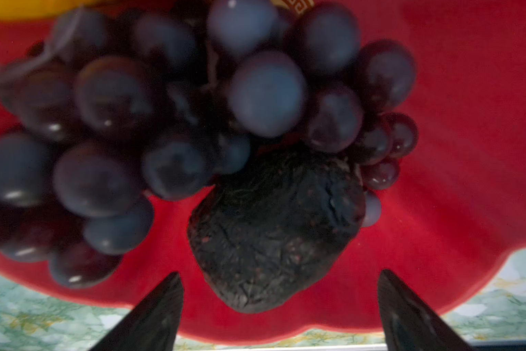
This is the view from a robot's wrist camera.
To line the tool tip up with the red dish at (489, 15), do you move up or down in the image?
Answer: up
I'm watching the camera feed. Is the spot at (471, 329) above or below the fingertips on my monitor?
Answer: below
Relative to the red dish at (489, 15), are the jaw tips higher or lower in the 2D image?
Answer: lower
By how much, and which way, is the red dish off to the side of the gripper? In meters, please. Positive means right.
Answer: +0.077
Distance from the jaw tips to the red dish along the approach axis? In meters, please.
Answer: 0.032
